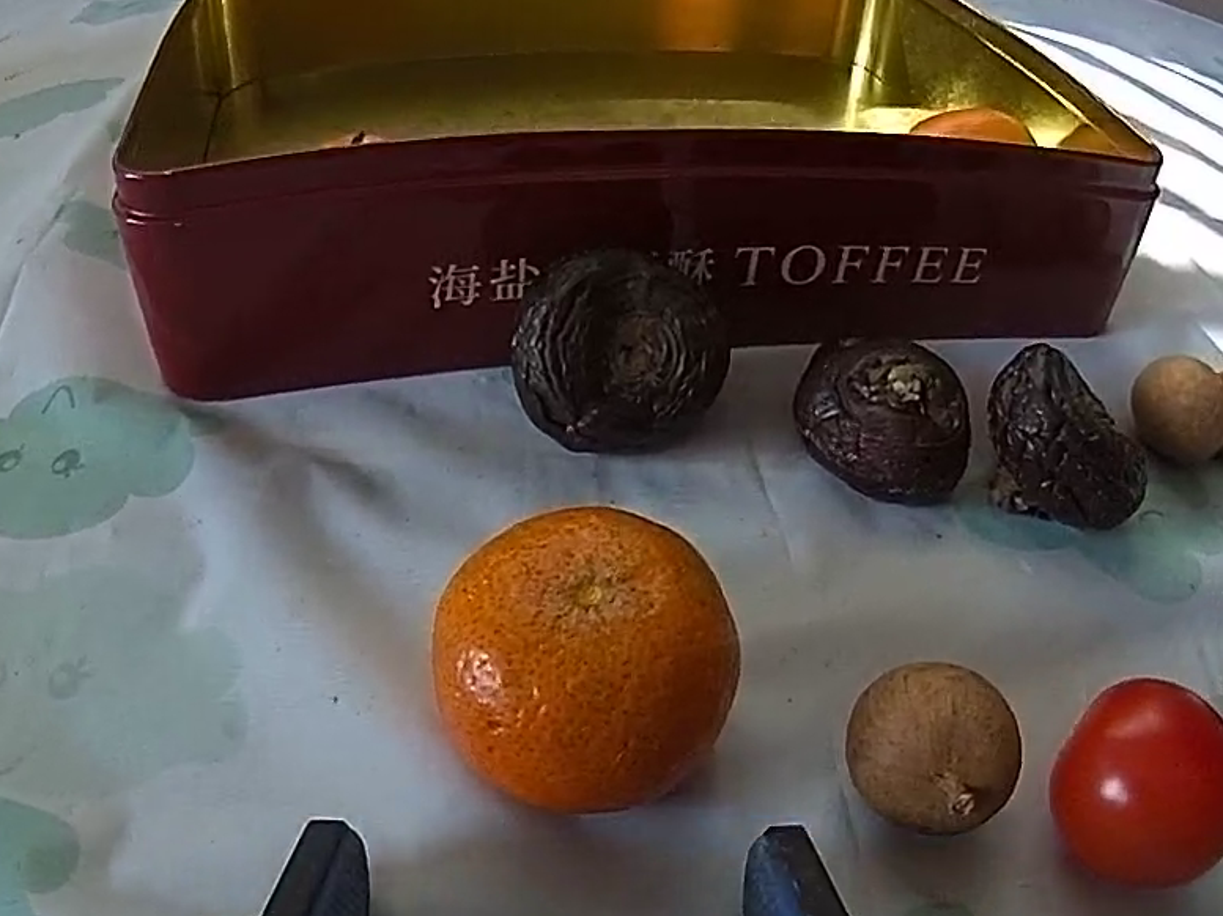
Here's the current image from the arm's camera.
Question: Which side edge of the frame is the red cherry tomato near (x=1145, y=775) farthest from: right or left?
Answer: left

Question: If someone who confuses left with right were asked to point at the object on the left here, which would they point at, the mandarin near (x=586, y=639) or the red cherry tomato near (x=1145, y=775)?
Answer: the red cherry tomato

